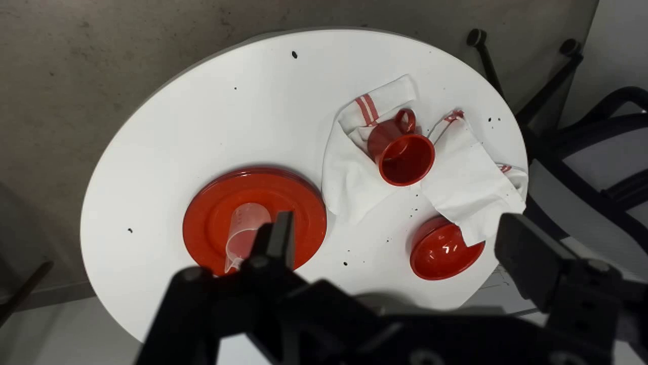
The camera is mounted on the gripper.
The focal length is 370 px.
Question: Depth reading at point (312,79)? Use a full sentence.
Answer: Point (312,79) has a depth from the camera of 56.1 centimetres.

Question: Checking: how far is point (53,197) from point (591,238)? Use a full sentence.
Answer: The distance of point (53,197) from point (591,238) is about 171.3 centimetres.

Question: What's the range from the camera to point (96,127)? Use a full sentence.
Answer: The estimated depth of point (96,127) from the camera is 126.2 centimetres.

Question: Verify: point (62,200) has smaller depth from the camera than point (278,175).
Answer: no

